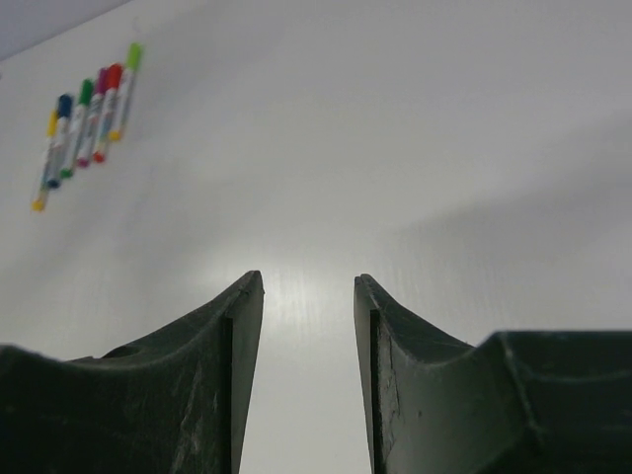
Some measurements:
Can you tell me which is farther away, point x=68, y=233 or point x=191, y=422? point x=68, y=233
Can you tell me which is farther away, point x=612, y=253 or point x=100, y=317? point x=100, y=317
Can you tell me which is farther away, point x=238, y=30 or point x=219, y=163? point x=238, y=30
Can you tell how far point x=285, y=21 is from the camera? approximately 406 millimetres
